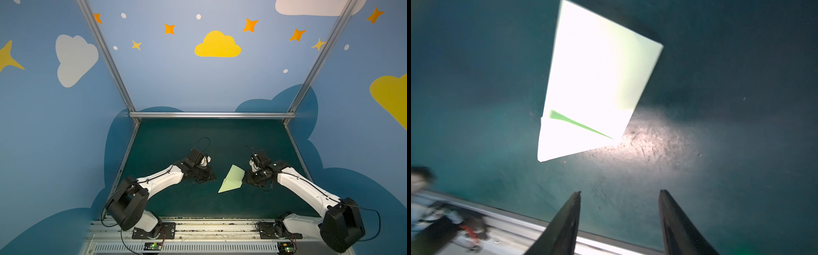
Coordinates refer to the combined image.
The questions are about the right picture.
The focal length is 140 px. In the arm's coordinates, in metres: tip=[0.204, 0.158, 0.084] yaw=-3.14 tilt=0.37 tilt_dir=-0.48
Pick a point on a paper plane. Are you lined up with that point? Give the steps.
Paper plane: pixel (594, 88)
Where the gripper would land: (635, 147)
Error right in the image ≈ -0.047 m
Error up in the image ≈ 0.060 m
Image right, in the arm's axes = (cos(yaw), sin(yaw)) = (cos(-3.14), sin(-3.14)) = (-1.000, -0.002)
Image up, in the arm's axes = (-sin(yaw), cos(yaw)) = (0.002, -1.000)
Move = error right × image right + error up × image up = -0.047 × (-1.000, -0.002) + 0.060 × (0.002, -1.000) = (0.047, -0.060) m
Goal = tip + move = (0.204, 0.158) + (0.047, -0.060) = (0.251, 0.098) m
Length of the move = √(0.047² + (-0.060)²) = 0.076 m
Lined up (within 0.02 m)? 0.076 ≥ 0.02, so no
